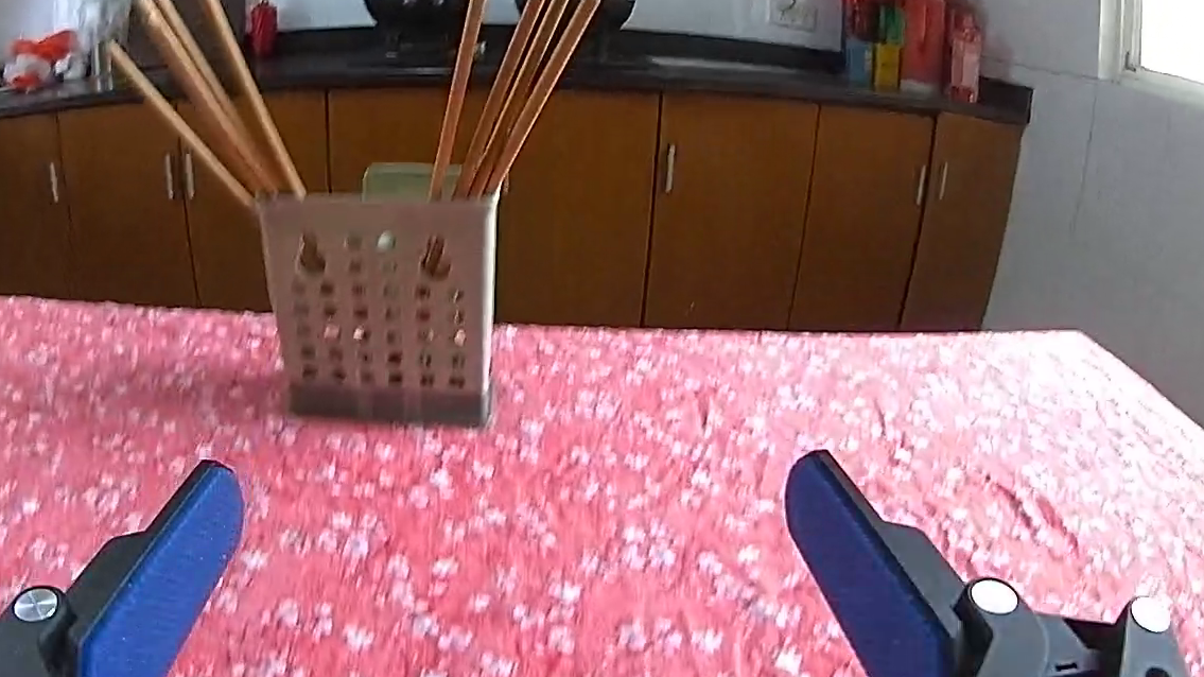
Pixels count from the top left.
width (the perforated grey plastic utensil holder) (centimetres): 12.9
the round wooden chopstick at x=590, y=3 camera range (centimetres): 27.7
